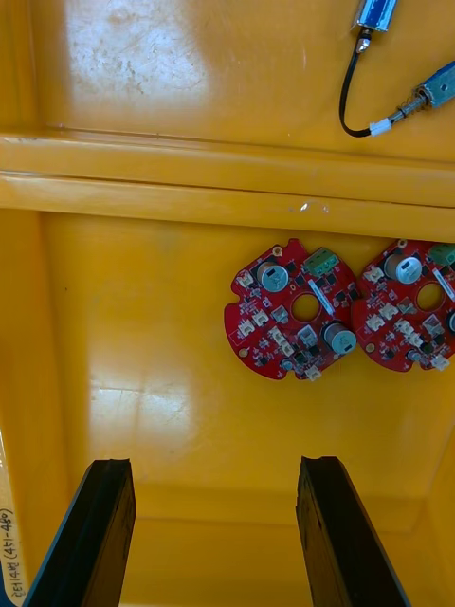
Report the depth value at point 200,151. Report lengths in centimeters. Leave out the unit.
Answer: 15.8
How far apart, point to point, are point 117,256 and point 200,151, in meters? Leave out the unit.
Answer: 0.105
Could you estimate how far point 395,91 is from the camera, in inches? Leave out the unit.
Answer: 8.1
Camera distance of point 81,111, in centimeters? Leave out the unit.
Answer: 21.0
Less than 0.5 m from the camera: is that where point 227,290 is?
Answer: yes
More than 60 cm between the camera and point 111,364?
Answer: no
